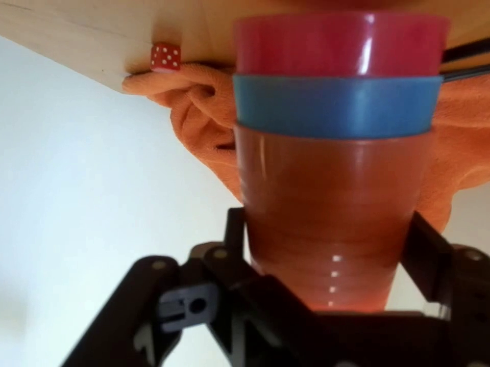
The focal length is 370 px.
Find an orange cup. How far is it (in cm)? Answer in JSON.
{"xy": [332, 189], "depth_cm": 11.8}
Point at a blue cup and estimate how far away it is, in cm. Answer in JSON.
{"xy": [307, 107], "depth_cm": 10.9}
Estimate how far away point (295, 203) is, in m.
0.125
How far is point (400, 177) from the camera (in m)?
0.121
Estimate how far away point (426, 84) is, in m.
0.110
